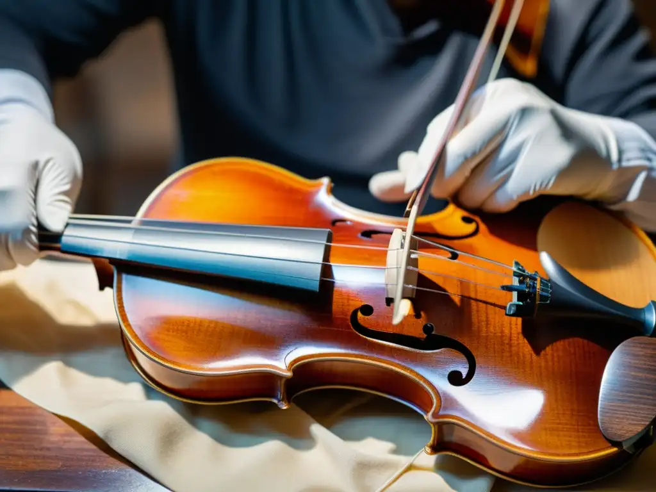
Q: Would point (198, 273) be more than 35in from the camera in this shot?
A: No.
Q: Say the depth of the f-hole at (417, 343).
A: About 14.9in.
Q: What's the straight distance from point (542, 184) over to the f-hole at (417, 343)?
A: About 4.7in.
Q: Camera distance of point (542, 184)?
A: About 16.3in.
Q: Note to self: check how much farther point (220, 25) is from the camera than point (215, 277).
A: About 6.5in.
Q: Determine the distance from point (220, 25) to point (215, 277).
A: About 9.9in.
